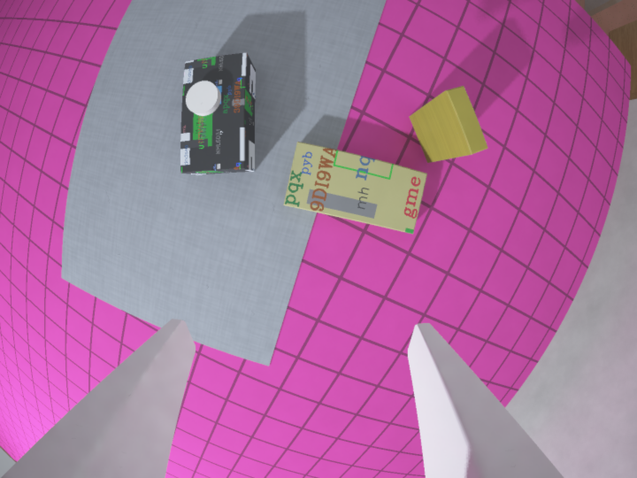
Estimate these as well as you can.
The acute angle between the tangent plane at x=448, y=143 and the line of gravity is 0 degrees.
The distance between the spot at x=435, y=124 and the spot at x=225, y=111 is 14.8 cm.
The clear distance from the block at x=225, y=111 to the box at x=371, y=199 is 3.0 cm.
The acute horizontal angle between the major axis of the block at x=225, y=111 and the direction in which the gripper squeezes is 90 degrees.
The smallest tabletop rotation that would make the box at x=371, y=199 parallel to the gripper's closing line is 13 degrees.
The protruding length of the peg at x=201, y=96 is 0.8 cm.
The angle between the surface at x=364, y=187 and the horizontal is 0 degrees.
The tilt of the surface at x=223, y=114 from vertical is 90 degrees.
